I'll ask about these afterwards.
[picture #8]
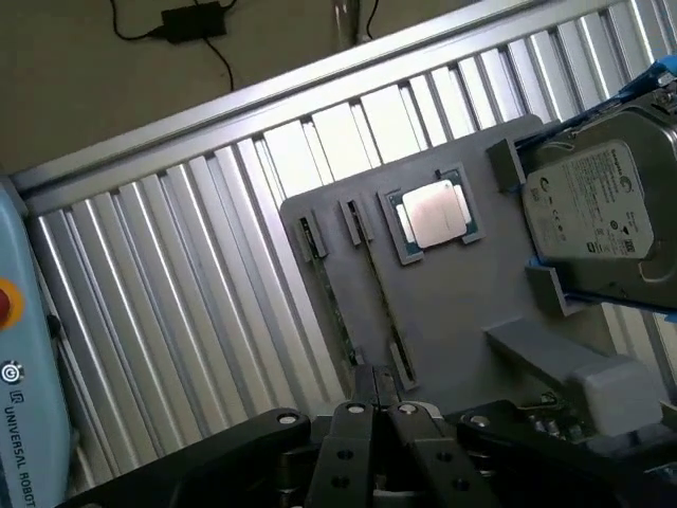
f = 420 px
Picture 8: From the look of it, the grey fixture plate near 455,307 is 315 mm from the camera.
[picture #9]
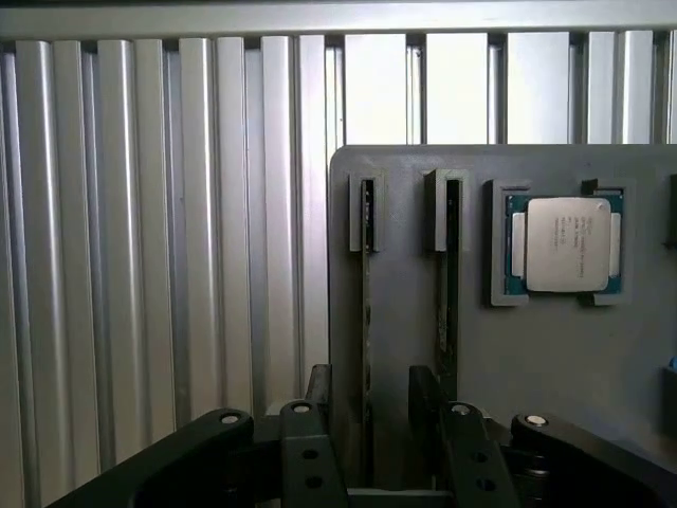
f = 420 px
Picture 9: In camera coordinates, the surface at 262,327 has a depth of 213 mm.
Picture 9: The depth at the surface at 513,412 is 203 mm.
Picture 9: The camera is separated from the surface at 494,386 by 202 mm.
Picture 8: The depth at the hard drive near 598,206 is 223 mm.
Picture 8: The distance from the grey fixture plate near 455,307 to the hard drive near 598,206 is 124 mm.
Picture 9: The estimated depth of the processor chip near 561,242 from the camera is 184 mm.
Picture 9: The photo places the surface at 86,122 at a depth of 208 mm.
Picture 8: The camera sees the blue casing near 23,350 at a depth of 288 mm.
